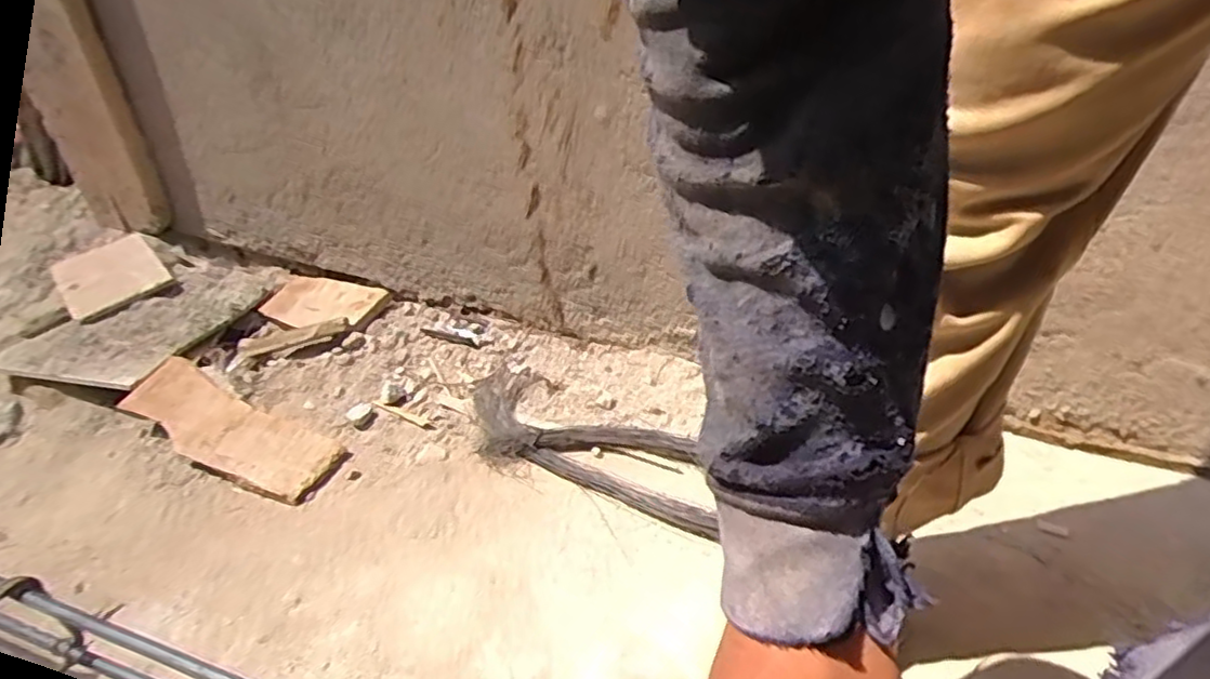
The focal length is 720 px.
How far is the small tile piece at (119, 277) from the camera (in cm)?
101.9
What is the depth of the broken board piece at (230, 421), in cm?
79.6
